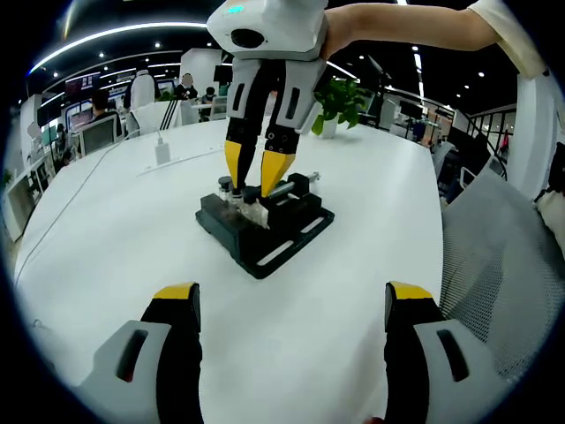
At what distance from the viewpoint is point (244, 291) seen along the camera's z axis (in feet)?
0.520

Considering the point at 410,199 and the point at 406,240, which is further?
the point at 410,199

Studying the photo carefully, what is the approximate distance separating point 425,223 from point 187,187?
1.481 ft

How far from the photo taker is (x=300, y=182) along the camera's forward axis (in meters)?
0.270

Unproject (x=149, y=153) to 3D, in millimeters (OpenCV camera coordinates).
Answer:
(-453, -173, 469)

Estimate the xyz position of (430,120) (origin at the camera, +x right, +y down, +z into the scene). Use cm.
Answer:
(427.5, -259.7, 400.9)

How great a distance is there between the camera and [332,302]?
0.157 m

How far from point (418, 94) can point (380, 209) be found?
21.354ft

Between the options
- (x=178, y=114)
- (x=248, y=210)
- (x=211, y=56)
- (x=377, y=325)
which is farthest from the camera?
(x=211, y=56)

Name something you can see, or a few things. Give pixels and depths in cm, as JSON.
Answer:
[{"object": "vise", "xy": [274, 239], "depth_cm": 21.3}]

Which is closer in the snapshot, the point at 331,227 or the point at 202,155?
the point at 331,227

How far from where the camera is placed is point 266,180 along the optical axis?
0.544 ft

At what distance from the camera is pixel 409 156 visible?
78.0 cm

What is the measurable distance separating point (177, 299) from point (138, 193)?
0.308 meters

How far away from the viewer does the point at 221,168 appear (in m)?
0.393

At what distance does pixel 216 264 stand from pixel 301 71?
19.7 cm

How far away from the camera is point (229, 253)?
192mm

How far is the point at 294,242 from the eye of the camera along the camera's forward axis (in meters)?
0.216
